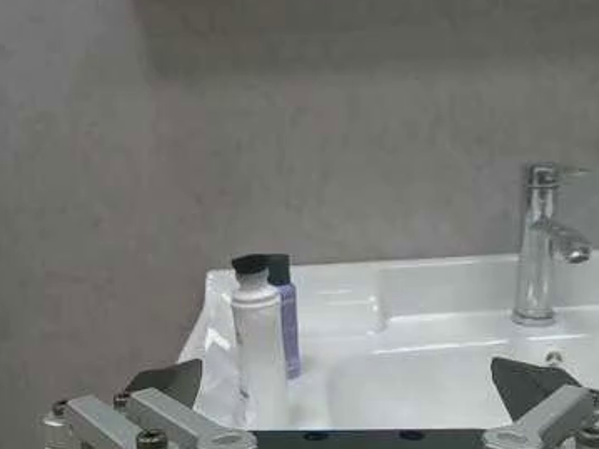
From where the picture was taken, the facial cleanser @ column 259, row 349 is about 20.3 inches away.
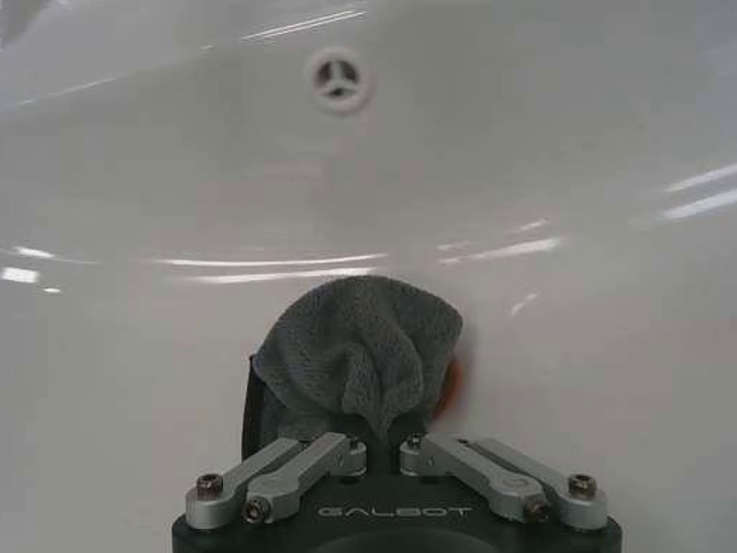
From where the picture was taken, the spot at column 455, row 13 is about 8.7 inches away.
